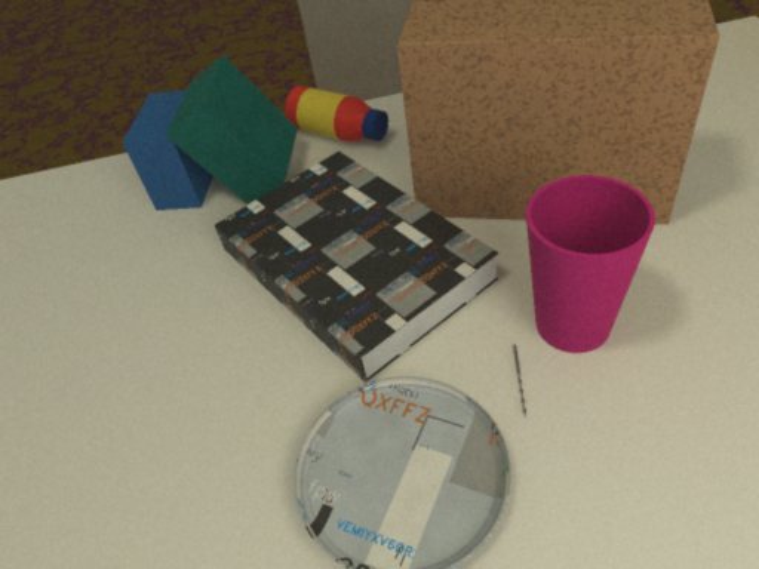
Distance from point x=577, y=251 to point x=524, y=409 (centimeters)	11.9 cm
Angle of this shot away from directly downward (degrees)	43 deg
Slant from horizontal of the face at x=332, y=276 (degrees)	0 deg
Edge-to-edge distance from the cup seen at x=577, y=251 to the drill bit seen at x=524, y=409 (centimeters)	2.0 cm
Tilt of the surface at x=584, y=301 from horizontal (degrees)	84 deg
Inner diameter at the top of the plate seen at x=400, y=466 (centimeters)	13.2 cm
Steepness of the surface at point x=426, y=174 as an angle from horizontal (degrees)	90 deg
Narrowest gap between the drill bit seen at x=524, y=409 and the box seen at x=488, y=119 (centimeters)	13.5 cm
